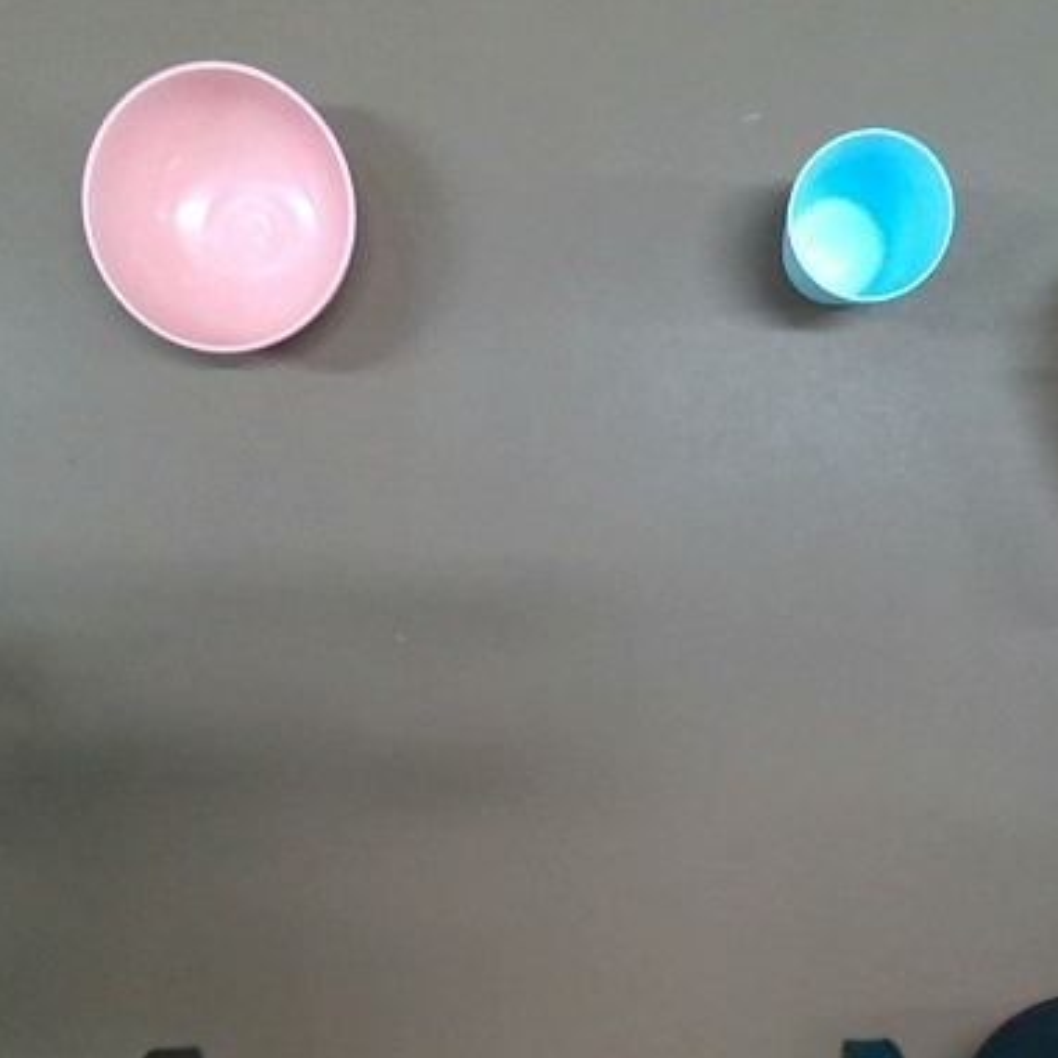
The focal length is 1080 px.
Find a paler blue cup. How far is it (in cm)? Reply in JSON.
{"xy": [867, 215], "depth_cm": 55.8}
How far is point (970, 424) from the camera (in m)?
0.584
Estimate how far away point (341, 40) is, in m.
0.552
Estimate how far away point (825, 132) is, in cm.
55.8
